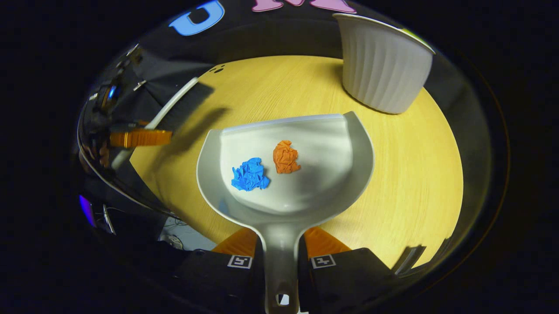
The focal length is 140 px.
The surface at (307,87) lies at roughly ten inches from the camera.
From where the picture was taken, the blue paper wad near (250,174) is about six inches away.
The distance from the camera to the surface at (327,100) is nine inches.
